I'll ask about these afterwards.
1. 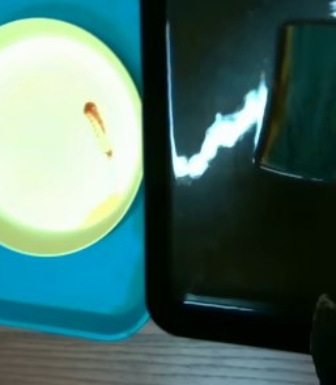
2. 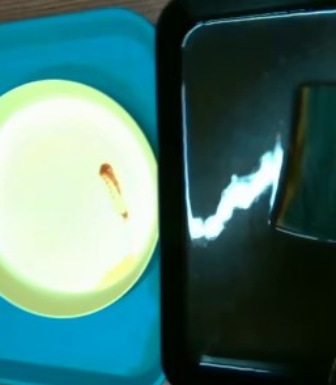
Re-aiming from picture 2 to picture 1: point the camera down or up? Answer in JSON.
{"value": "down"}
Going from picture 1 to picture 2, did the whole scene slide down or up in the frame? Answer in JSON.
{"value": "down"}
